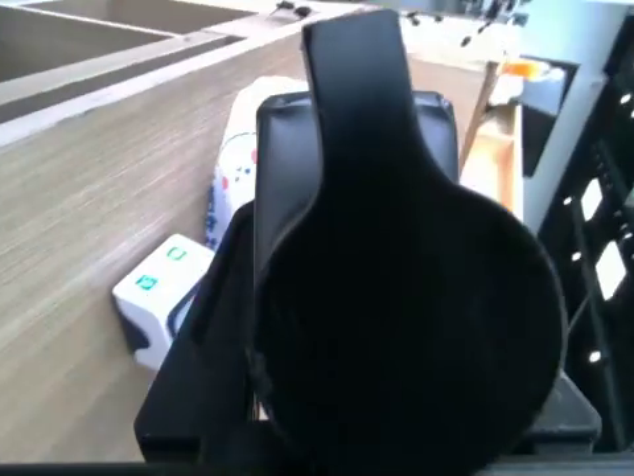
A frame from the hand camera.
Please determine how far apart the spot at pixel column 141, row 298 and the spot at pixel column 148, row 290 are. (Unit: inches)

0.3

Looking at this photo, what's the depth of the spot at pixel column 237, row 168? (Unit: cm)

44.1

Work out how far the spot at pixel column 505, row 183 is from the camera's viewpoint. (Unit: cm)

128.0

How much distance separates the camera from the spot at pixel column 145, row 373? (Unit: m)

0.455

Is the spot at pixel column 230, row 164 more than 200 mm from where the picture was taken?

yes

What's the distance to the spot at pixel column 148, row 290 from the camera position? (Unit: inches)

14.1

